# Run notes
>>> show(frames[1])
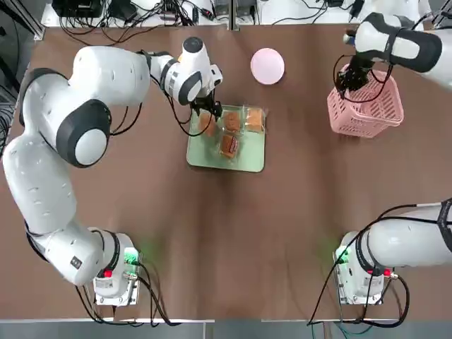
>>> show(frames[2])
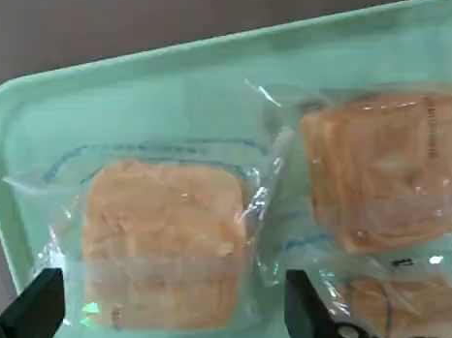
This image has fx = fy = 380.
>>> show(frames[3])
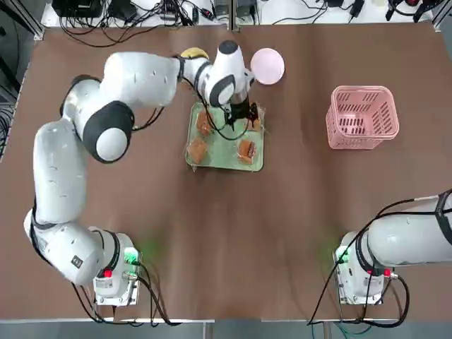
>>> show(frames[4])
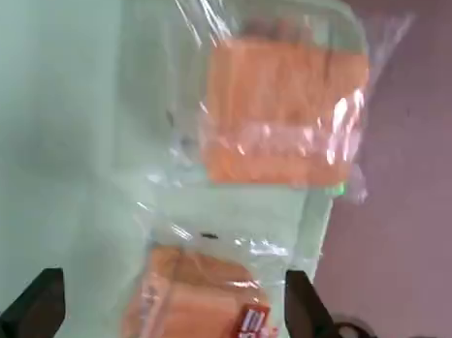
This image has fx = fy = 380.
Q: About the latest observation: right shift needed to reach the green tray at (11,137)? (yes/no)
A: no
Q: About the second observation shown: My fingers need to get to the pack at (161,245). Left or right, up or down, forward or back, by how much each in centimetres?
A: Travel 0.8 centimetres to the left, 0.6 centimetres up and 1.7 centimetres forward.
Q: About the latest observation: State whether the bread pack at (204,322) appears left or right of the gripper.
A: Right, I think.
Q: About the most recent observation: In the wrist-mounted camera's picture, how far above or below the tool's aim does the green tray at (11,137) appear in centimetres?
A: That's 5.2 centimetres up, gripper frame.
